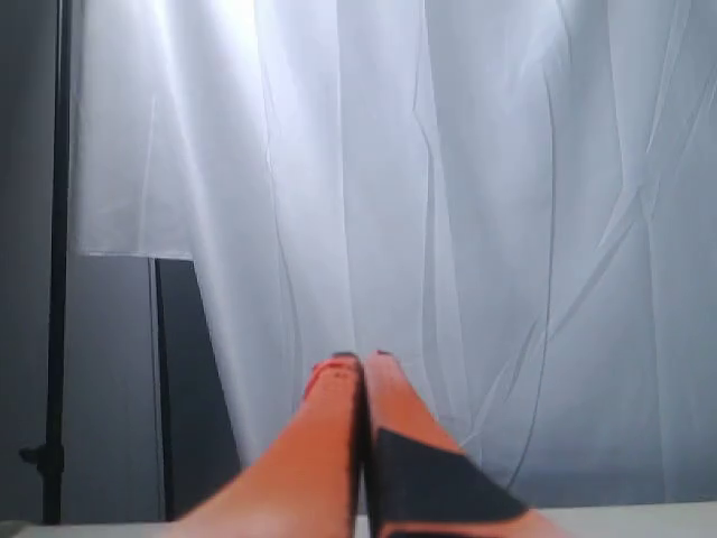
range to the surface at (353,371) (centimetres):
10.4
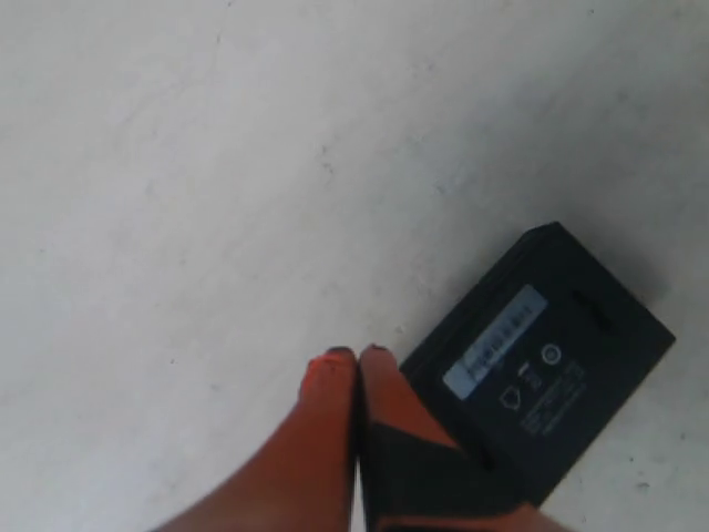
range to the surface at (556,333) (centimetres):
16.2
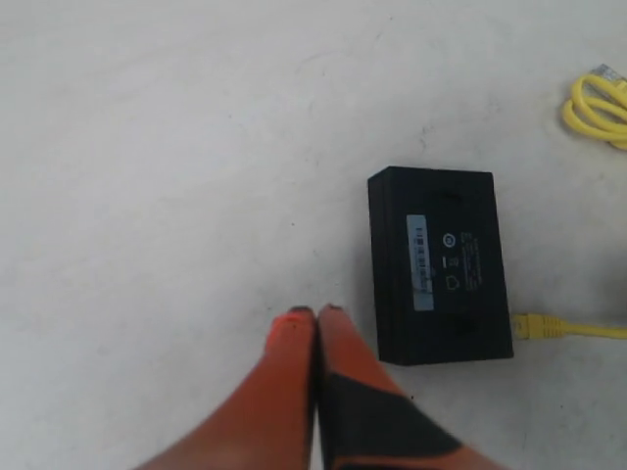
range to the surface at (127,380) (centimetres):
17.9
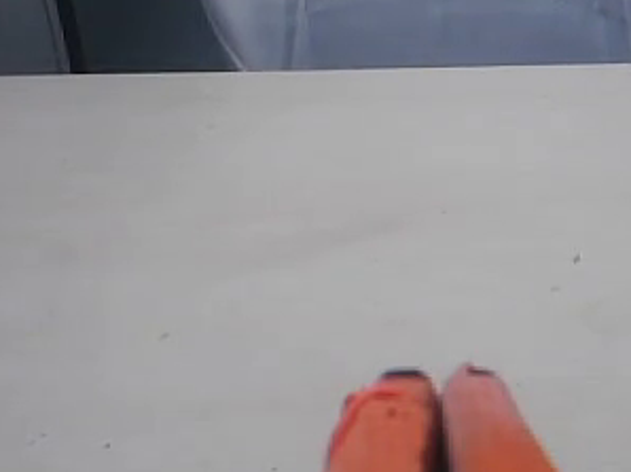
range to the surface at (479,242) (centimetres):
51.1
